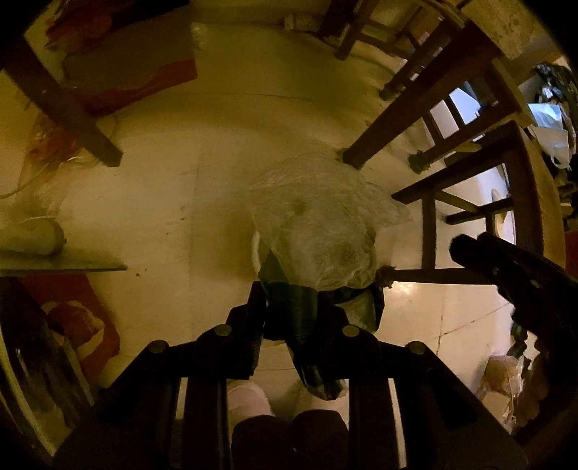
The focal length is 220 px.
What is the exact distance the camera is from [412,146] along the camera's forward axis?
63.2 centimetres

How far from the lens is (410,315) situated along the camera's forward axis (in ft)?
1.829

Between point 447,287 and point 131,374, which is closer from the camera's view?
point 131,374

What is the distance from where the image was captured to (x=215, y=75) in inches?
19.85

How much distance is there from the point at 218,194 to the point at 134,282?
0.924ft

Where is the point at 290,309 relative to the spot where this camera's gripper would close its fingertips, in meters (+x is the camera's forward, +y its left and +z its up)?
(-0.041, -0.001, 0.003)

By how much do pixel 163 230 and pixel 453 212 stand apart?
0.908 metres

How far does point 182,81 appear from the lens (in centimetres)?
48.0

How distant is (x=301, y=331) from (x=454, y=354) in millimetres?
937

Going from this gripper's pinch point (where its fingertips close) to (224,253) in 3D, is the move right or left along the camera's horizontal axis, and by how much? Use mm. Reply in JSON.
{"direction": "left", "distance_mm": 137}

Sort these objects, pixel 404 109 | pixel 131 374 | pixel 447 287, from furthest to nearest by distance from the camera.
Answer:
1. pixel 447 287
2. pixel 404 109
3. pixel 131 374

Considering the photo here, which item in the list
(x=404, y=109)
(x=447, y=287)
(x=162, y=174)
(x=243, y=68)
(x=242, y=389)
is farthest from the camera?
(x=447, y=287)

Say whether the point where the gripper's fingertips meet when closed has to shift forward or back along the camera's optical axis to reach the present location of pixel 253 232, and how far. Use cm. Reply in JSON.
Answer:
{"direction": "forward", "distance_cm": 34.5}

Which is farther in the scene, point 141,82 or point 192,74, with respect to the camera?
point 192,74

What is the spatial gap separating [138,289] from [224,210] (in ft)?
0.881

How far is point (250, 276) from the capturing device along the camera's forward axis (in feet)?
1.518

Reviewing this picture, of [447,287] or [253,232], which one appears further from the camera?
[447,287]

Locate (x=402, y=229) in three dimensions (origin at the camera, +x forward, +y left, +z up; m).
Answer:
(0.580, -0.328, 0.010)

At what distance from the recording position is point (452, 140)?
447mm

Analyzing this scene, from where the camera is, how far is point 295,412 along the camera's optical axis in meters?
0.445

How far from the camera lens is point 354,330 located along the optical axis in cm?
7.8

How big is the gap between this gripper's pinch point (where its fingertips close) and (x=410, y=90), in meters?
0.379

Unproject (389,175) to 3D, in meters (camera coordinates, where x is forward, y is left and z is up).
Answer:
(0.591, -0.295, 0.168)

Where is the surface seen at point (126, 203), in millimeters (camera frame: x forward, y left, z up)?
(415, 378, 70)

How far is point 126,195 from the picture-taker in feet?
1.367

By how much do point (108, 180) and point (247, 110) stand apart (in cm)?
40.4

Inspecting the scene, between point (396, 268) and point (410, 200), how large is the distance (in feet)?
0.645
